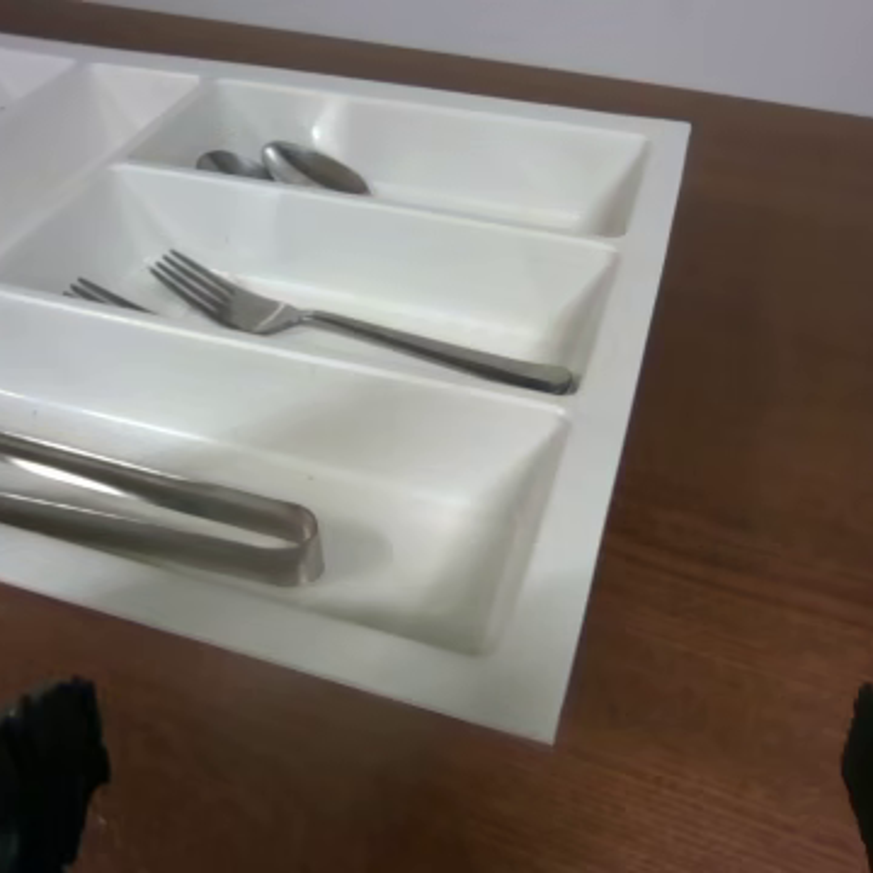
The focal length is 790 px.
Quick one: lateral offset from the jaws to the metal utensil located at x=284, y=566? Left: 5.9 cm
In the wrist image, what vertical offset does the spoon located at x=301, y=166 have from the end effector's pointing axis? Up: 2.8 cm
What's the distance to the fork located at x=224, y=301 from the camera position? Approx. 35.0 cm
which way to nudge the arm for the fork located at x=224, y=301, left or right Left
Which way is the spoon located at x=301, y=166 from the fingertips, left or right, and how far? Left: 8.7 cm
Quick check: fingertips to the spoon located at x=301, y=166, along the approach axis, how far? Approx. 35.9 cm
